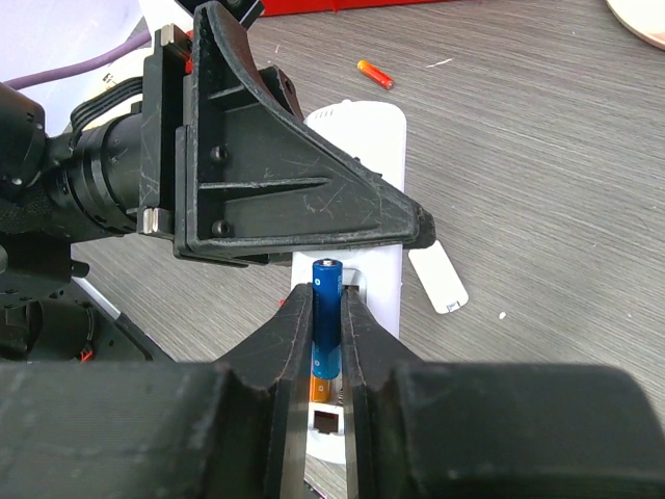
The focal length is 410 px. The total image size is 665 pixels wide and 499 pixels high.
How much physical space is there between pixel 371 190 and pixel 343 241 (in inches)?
0.80

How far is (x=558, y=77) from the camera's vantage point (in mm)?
339

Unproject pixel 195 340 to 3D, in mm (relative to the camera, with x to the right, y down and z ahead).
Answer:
(-131, 86, 385)

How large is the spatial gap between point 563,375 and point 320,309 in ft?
0.35

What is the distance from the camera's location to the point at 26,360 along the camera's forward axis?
1.147 feet

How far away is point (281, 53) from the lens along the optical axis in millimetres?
448

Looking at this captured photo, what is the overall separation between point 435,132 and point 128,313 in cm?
35.4

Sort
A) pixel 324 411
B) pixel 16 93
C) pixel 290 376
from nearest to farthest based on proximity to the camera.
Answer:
1. pixel 290 376
2. pixel 324 411
3. pixel 16 93

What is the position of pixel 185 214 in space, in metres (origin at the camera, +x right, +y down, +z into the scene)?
(-0.055, -0.013, 0.151)

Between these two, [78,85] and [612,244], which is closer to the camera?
[612,244]

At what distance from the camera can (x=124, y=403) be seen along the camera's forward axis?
1.27 inches

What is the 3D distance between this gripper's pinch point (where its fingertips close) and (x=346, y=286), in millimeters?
9

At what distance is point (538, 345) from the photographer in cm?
29.0

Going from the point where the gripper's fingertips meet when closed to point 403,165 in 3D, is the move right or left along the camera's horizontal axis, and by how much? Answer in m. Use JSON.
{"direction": "right", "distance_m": 0.030}

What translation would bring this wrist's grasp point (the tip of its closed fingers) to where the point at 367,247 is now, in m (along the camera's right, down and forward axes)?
(0.015, -0.018, 0.004)

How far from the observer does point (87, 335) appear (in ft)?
1.33

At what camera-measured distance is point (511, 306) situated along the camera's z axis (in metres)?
0.30

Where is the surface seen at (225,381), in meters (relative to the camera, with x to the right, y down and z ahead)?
(-0.011, 0.013, 0.041)

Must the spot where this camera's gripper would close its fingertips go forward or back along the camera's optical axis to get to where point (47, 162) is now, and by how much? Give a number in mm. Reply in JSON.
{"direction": "forward", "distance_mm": 36}

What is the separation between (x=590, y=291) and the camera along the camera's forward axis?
289mm

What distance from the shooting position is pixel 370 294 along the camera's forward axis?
0.15 m

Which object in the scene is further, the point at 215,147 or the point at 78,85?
the point at 78,85

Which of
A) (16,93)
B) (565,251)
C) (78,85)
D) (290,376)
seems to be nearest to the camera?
(290,376)

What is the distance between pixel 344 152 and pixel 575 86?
0.942 feet

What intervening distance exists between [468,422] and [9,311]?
40.5 centimetres

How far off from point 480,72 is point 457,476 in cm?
39.7
